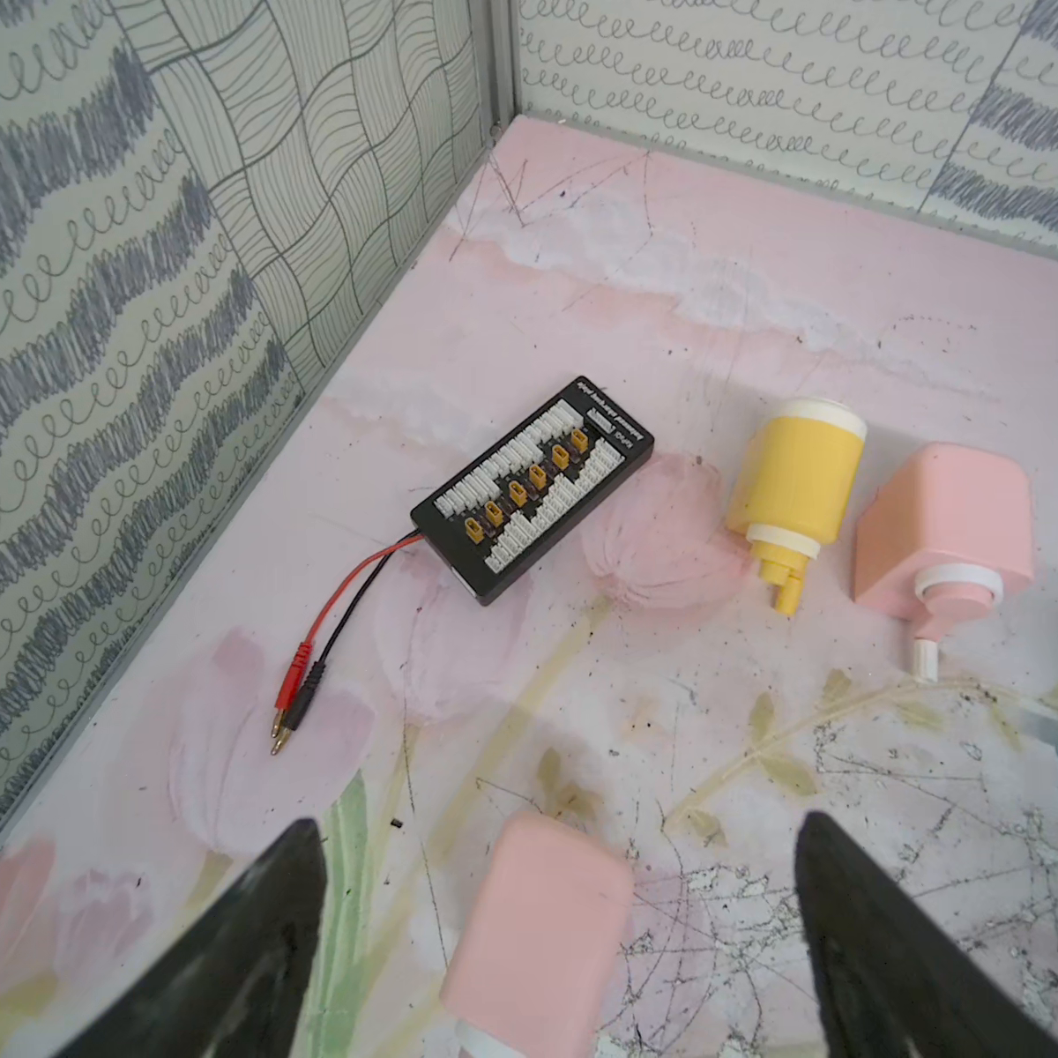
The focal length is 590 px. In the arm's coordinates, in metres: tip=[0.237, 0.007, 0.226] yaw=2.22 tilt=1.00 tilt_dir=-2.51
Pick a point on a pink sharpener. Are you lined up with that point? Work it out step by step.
Pink sharpener: at (537, 925)
Where the gripper would land if lowered vertically: (553, 868)
Error right in the image ≈ -0.006 m
Error up in the image ≈ -0.016 m
Image right, in the arm's axes = (cos(yaw), sin(yaw)) = (cos(2.22), sin(2.22)) = (-0.605, 0.797)
Image up, in the arm's axes = (-sin(yaw), cos(yaw)) = (-0.797, -0.605)
Move = error right × image right + error up × image up = -0.006 × (-0.605, 0.797) + (-0.016) × (-0.797, -0.605) = (0.016, 0.005) m
New position = tip + move = (0.237, 0.007) + (0.016, 0.005) = (0.253, 0.012) m
Distance to move = √(0.016² + 0.005²) = 0.017 m
Lined up (within 0.02 m)? 0.017 < 0.02, so yes
